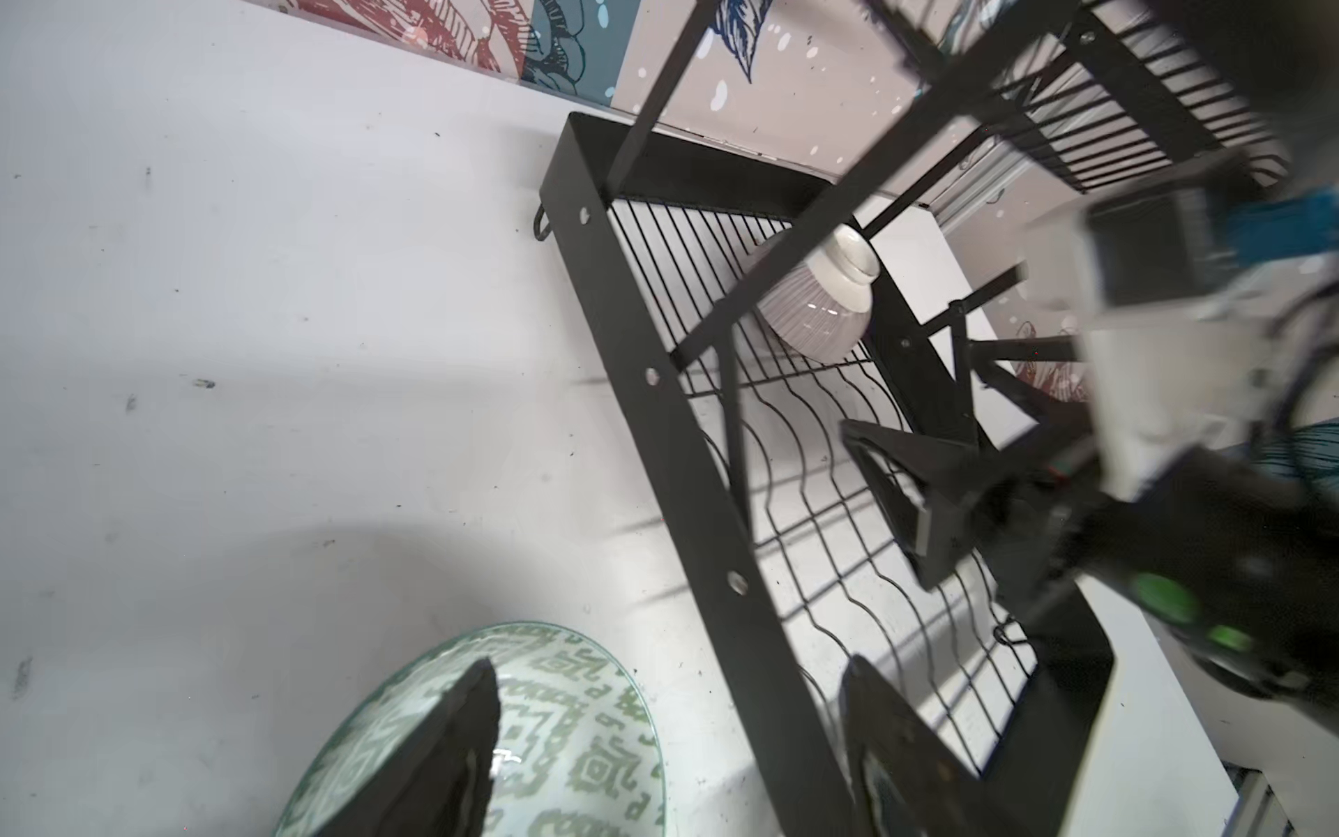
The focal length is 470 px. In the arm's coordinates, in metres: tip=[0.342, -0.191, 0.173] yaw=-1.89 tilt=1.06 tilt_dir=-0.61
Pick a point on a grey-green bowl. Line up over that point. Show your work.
Grey-green bowl: at (573, 723)
Spot straight below the gripper: (521, 692)
Offset right in the picture ≈ 0.023 m
Offset up in the picture ≈ -0.010 m
Picture right, in the arm's axes = (cos(yaw), sin(yaw)) = (cos(-1.89), sin(-1.89)) = (-0.314, -0.949)
Picture up, in the arm's axes = (-sin(yaw), cos(yaw)) = (0.949, -0.314)
Move = offset right × picture right + offset up × picture up = 0.023 × (-0.314, -0.949) + (-0.010) × (0.949, -0.314) = (-0.017, -0.019) m
Target = tip + move = (0.342, -0.191) + (-0.017, -0.019) = (0.325, -0.210) m
Distance to move = √((-0.017)² + (-0.019)²) = 0.025 m
Lined up already (within 0.02 m)? 0.025 ≥ 0.02, so no
